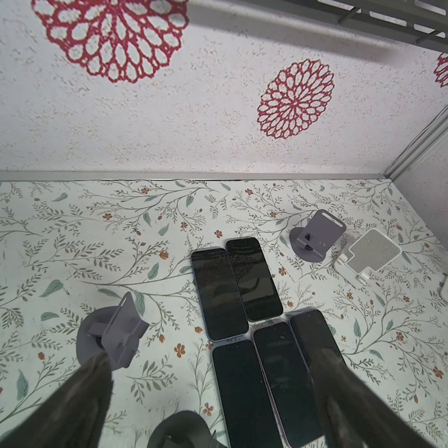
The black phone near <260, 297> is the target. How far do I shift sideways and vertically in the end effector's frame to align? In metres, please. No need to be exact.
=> right by 0.08 metres, down by 0.22 metres
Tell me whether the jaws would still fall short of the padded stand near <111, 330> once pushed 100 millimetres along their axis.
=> yes
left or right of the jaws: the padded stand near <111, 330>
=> left
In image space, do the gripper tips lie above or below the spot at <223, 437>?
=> above
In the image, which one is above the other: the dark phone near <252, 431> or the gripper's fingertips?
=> the gripper's fingertips
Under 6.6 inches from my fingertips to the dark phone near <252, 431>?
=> no
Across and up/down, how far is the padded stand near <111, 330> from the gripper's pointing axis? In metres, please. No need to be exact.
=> left by 0.11 metres, down by 0.13 metres
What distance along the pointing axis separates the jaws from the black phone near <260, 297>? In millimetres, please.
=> 275 millimetres
